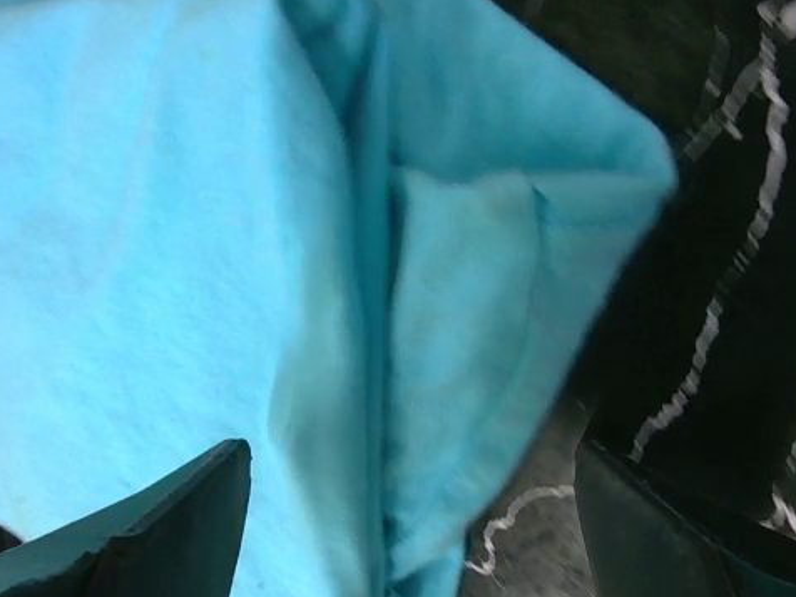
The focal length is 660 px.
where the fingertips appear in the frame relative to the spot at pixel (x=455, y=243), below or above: Below
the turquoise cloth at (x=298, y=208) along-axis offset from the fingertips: 0.02 metres
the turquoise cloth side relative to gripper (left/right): Left
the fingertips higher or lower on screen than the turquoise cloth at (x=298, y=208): Lower
